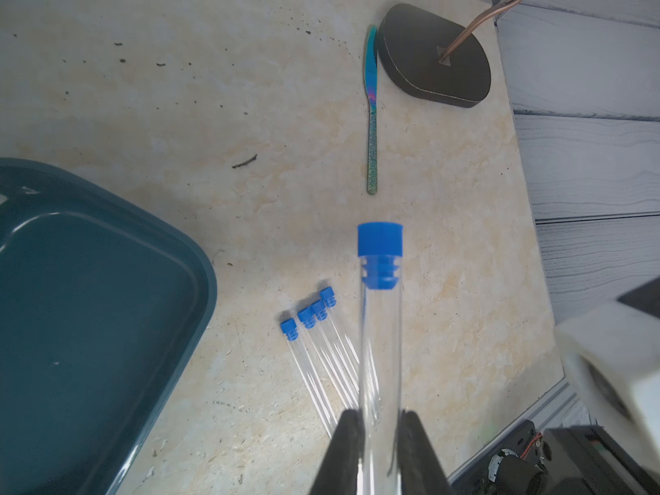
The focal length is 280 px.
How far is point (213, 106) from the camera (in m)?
0.28
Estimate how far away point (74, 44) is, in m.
0.23
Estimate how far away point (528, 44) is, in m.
0.54
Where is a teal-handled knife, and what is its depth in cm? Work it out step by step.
Position in the image: (372, 128)
Edge pixels: (370, 27), (370, 194)
Size in pixels = 194 − 27 = 167 px
Physical size ≈ 22.5 cm
Depth = focal length × physical size / size in pixels = 280 × 22.5 / 167 = 37.7 cm
